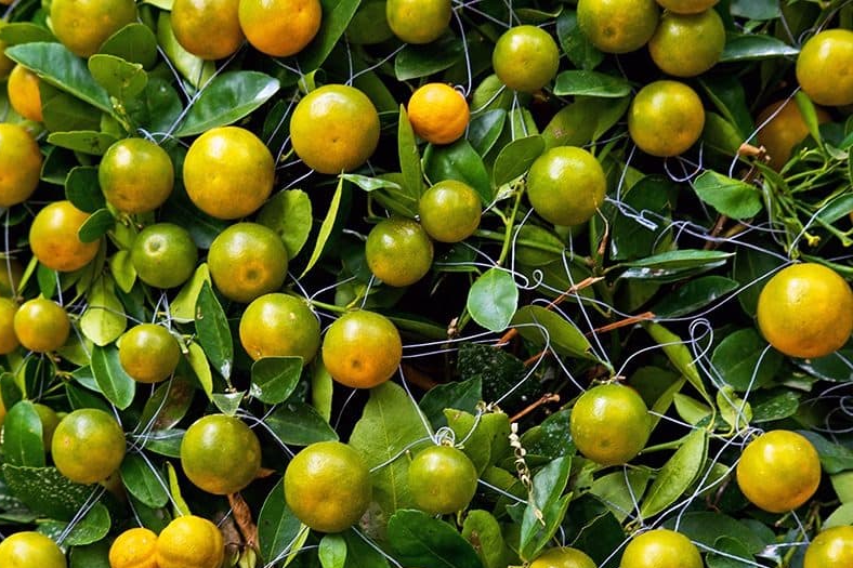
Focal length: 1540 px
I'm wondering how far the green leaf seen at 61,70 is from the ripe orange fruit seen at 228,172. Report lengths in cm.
Approx. 10.6 cm.
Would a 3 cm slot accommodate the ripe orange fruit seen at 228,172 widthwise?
No.
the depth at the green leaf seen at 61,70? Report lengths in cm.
Approx. 72.1 cm.
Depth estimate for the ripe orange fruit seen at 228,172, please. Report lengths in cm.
Approx. 67.7 cm.
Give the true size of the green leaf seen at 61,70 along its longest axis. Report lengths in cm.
Approx. 5.4 cm.
